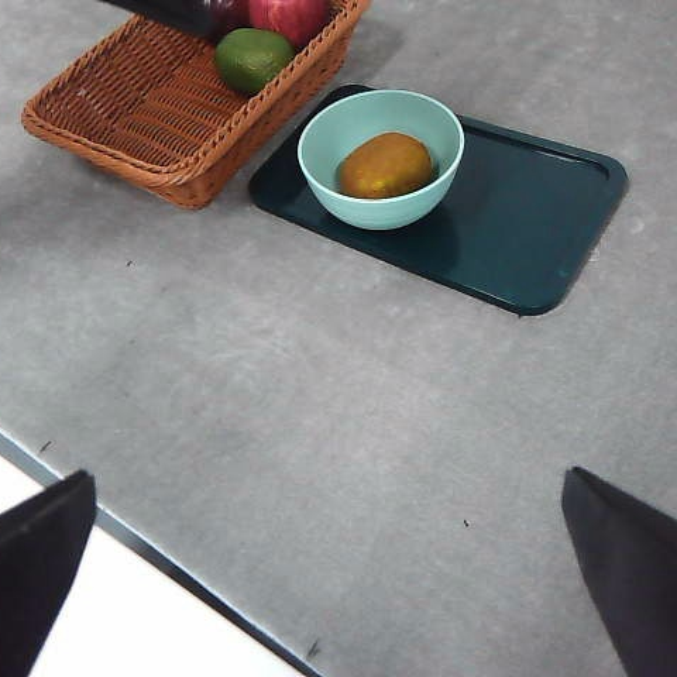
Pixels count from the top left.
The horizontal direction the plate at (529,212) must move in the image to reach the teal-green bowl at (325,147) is left.
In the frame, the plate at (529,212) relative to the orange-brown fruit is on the right.
